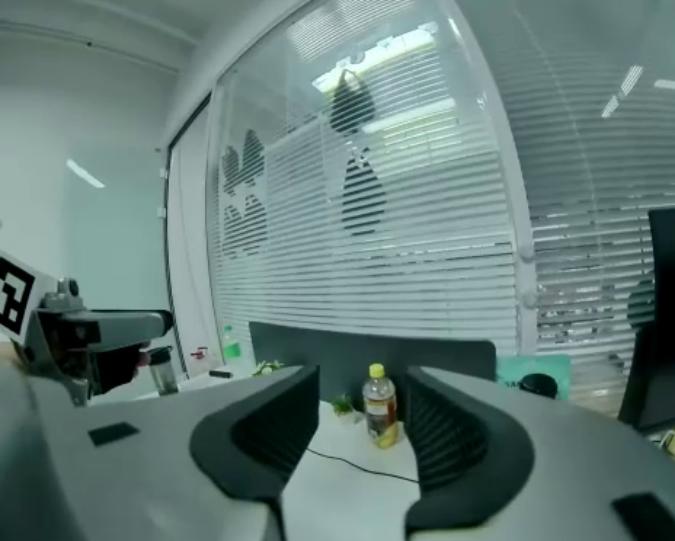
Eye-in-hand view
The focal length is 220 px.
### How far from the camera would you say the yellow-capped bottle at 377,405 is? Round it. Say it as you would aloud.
Forty-two centimetres

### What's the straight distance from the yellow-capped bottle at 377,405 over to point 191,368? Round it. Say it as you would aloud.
One hundred eighty-six centimetres

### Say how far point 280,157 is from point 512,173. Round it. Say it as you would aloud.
Seventy-four centimetres

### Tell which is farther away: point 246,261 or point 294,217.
Point 246,261

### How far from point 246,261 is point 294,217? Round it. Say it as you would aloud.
Thirty-three centimetres

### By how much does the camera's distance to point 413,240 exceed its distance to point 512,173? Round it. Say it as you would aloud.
Seventeen centimetres

